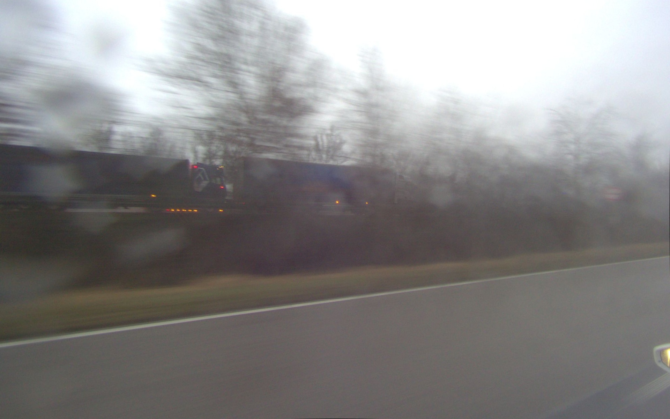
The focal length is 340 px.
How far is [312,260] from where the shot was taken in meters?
12.3

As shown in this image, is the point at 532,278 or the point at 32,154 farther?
the point at 32,154

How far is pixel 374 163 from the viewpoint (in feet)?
40.0

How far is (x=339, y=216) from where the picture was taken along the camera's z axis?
13.1 m

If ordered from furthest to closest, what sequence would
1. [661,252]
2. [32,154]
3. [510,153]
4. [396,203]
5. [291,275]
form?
1. [510,153]
2. [661,252]
3. [396,203]
4. [32,154]
5. [291,275]

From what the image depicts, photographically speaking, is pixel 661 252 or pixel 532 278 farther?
pixel 661 252

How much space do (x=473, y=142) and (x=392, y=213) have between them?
5.74m

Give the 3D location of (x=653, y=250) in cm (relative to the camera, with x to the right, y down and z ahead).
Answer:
(1319, 156, 1435)

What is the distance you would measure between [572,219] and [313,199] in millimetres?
15447

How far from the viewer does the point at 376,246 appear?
38.6 ft

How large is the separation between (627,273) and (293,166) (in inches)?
370

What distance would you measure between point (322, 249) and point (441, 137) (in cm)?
669

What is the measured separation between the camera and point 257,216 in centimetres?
1083

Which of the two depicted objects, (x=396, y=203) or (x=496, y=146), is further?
(x=496, y=146)

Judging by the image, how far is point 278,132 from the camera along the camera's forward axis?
10575mm

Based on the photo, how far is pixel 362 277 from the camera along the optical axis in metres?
7.56

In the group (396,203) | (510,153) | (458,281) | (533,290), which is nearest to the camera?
(533,290)

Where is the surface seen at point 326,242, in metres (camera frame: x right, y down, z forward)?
(-0.40, 1.06, 12.51)

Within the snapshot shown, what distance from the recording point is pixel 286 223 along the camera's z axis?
11437 mm

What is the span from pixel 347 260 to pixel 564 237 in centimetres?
1284

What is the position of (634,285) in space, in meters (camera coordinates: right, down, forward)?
(6.30, 1.49, 7.27)

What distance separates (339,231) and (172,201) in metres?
5.25

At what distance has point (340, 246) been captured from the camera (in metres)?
12.7
